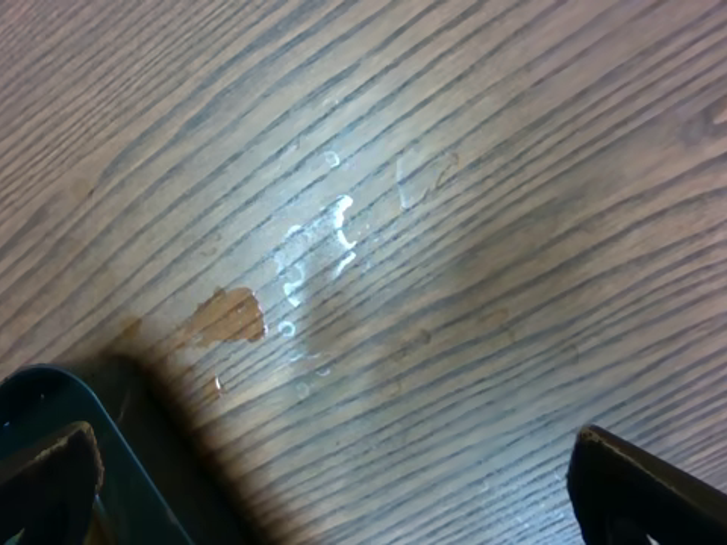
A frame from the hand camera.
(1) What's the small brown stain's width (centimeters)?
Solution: 2.1
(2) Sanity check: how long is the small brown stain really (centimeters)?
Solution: 3.4
